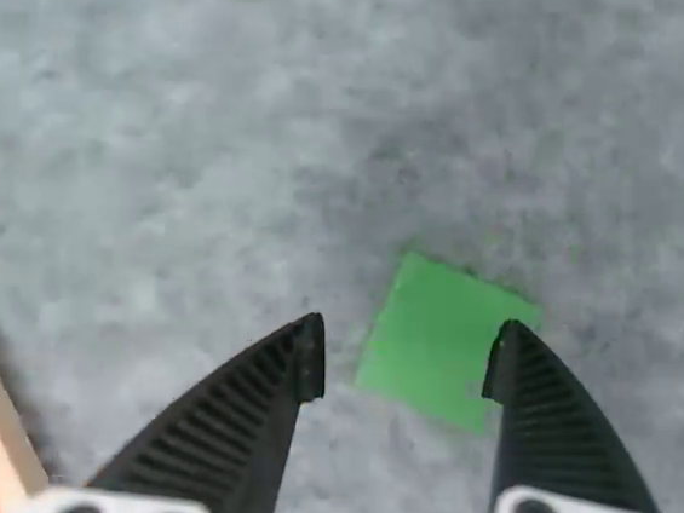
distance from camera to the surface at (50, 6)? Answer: ~136 mm
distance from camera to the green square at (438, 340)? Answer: ~133 mm
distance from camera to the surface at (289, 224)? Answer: ~141 mm
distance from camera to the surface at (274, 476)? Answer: ~99 mm
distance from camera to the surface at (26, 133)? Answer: ~141 mm
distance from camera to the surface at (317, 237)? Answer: ~141 mm
